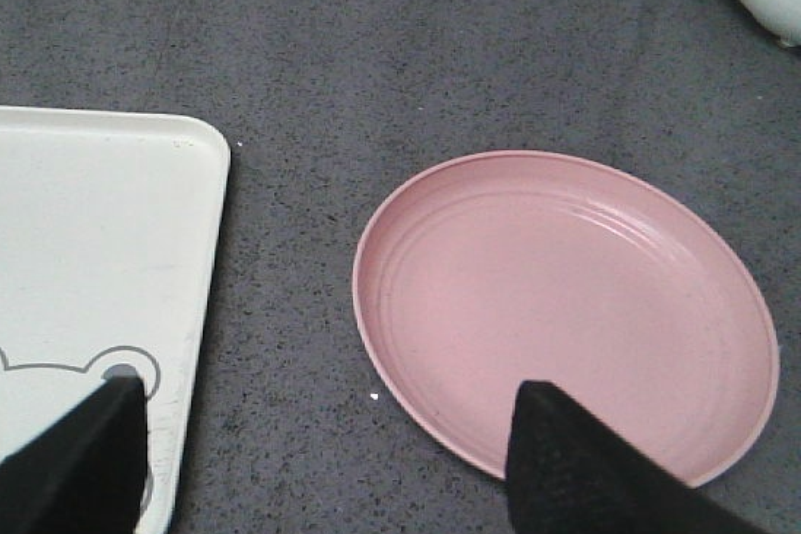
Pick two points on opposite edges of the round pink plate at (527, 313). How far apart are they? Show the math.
Real size ≈ 19.5 cm
Edges: (355, 306), (771, 325)
Size in the image = √((771 − 355)² + (325 − 306)²) = 416 px
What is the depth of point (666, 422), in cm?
32.8
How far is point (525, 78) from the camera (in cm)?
49.8
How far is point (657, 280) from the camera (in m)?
0.38
